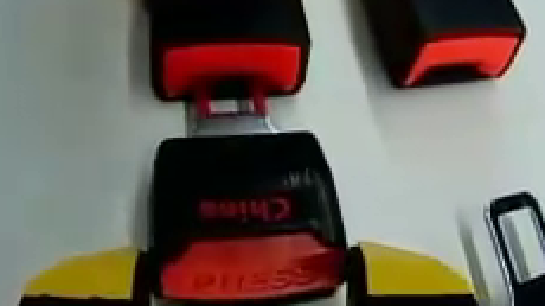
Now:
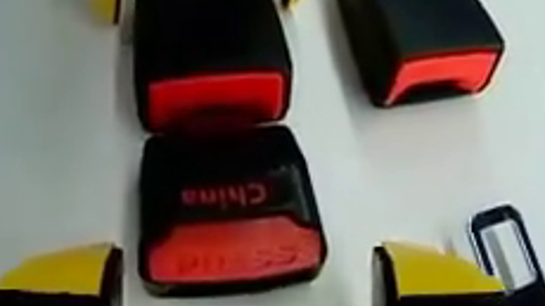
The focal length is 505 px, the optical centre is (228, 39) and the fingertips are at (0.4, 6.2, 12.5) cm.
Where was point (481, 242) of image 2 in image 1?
[499, 228]
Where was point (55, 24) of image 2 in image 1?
out of view
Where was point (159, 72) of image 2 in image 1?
[176, 39]
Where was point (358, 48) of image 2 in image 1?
[378, 27]
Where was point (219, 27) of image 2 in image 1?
out of view
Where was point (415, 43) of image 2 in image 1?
[437, 24]
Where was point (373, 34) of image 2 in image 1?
[393, 13]
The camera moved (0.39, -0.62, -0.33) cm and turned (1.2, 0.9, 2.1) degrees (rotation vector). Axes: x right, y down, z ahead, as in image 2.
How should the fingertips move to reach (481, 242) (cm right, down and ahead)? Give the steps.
In image 1: (499, 228)
Lens distortion: too large to triangulate
Estimated depth: about 13.6 cm
Right of the camera: about 8.0 cm
Down from the camera: about 6.4 cm
From the fingertips = (right, down, depth) - fingertips = (8.0, 6.4, 13.6) - (0.4, 6.2, 12.5) = (7.6, 0.2, 1.1) cm
Between the fingers? no
